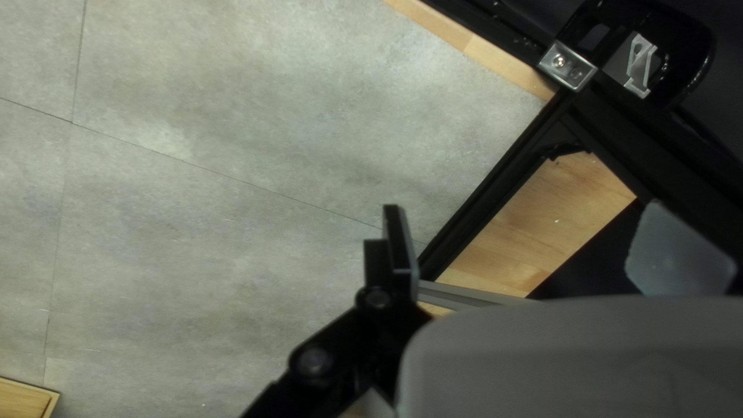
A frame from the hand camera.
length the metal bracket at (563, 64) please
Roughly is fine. roughly 0.04 m
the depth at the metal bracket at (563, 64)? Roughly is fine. roughly 0.29 m
